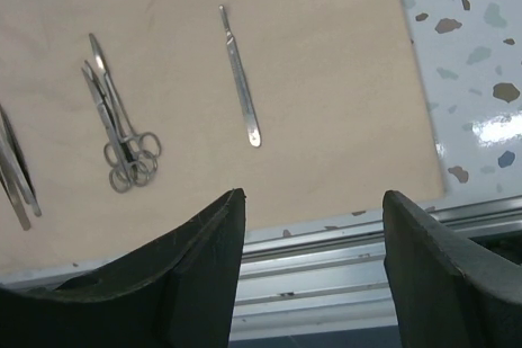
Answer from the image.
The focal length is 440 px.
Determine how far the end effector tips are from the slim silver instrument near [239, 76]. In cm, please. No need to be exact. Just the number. 29
